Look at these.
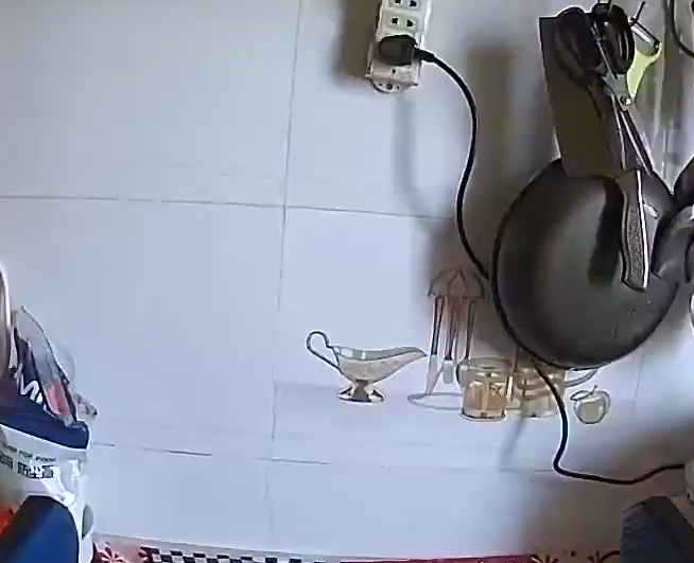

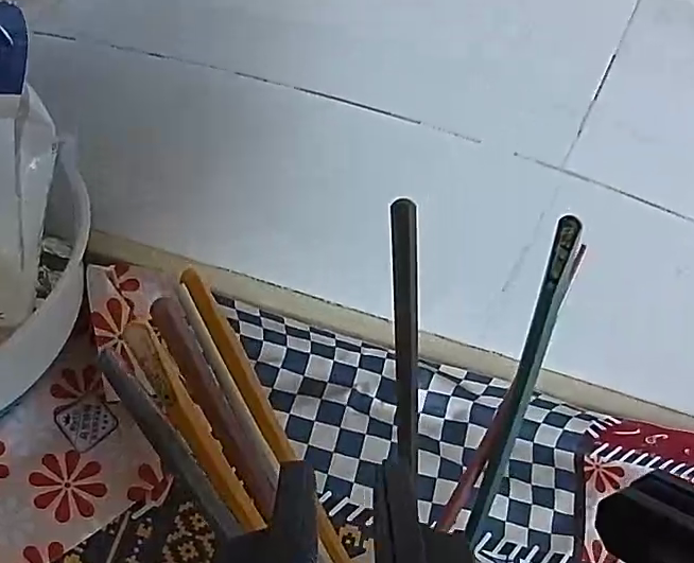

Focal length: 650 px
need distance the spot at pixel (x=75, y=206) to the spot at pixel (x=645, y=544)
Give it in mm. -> Straight line: 293 mm.
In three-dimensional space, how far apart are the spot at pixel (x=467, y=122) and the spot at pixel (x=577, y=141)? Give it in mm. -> Looks like 50 mm.
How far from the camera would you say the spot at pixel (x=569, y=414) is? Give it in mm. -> Looks like 373 mm.
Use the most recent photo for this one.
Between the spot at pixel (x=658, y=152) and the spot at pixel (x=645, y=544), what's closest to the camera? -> Looks like the spot at pixel (x=645, y=544).
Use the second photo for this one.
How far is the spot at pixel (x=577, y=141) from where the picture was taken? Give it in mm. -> 275 mm or so.
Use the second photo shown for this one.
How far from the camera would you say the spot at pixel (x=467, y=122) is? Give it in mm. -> That's 283 mm.
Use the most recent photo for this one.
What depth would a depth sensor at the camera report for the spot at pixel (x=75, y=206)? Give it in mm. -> It's roughly 313 mm from the lens.
